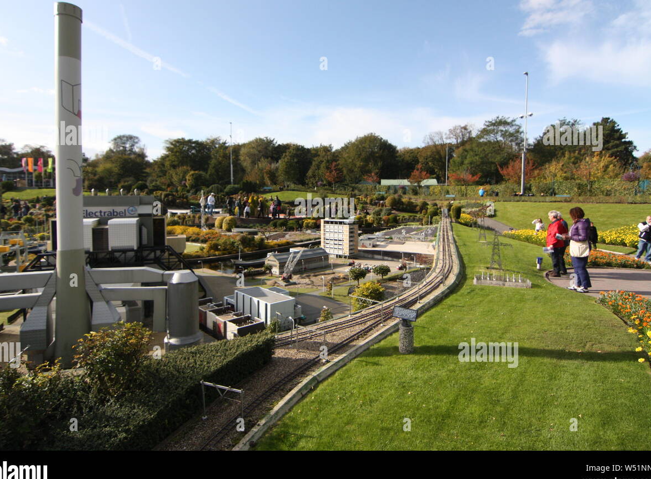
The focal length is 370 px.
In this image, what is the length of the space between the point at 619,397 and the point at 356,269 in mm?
15460

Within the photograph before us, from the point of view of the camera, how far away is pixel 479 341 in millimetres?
8842

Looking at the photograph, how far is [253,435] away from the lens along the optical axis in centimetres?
604

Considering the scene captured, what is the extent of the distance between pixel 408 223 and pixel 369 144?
36.2 m

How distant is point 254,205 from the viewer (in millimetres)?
49383

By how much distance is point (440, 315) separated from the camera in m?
10.9

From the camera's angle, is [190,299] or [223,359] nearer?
[223,359]

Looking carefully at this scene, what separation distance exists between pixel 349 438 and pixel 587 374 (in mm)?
4896

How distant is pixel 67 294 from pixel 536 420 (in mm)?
12066

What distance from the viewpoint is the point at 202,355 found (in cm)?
833

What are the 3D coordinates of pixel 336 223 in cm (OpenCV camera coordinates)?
(88, -134, 3021)

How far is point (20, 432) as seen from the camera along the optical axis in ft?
17.5

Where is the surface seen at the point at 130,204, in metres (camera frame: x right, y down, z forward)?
(-9.49, -1.70, 18.15)

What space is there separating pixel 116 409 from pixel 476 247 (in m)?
21.0

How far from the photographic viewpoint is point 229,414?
22.6ft

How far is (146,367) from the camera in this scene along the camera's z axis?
7.34 metres

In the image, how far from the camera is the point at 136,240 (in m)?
17.0

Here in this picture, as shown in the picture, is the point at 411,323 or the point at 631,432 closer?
the point at 631,432

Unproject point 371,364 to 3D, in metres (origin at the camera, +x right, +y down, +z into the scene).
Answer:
(1.02, 2.74, 8.27)

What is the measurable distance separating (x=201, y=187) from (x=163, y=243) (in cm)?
5692
